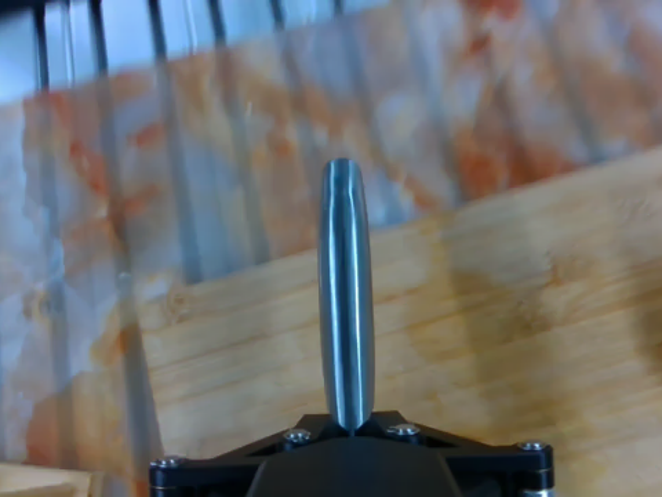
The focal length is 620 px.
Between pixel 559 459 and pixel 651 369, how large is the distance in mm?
65

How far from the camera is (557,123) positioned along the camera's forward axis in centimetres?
37.1

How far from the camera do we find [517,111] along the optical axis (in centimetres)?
37.7

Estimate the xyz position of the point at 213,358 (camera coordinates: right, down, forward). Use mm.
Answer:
(-62, 58, 330)

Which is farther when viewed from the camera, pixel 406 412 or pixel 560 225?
pixel 560 225

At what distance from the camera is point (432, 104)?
384 millimetres

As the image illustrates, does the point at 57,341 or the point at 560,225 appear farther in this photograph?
the point at 57,341

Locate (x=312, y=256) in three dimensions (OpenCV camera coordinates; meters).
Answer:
(-0.010, 0.004, 0.342)

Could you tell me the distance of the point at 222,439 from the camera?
1.038 feet

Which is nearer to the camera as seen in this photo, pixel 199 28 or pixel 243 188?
pixel 243 188

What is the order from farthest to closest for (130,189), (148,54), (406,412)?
1. (148,54)
2. (130,189)
3. (406,412)

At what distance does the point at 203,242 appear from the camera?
370 millimetres

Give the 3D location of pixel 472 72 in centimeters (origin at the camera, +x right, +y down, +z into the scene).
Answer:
(8.8, -11.0, 38.8)

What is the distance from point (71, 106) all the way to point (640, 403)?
374mm

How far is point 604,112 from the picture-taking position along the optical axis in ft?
1.22

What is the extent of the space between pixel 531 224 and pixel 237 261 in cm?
16.7

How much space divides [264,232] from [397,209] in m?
0.08

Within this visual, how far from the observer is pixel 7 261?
379 millimetres

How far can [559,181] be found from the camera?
34.2 cm

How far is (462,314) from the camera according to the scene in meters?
0.32

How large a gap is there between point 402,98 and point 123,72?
181mm

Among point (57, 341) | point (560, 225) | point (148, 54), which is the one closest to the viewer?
point (560, 225)

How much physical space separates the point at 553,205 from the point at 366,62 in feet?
0.49
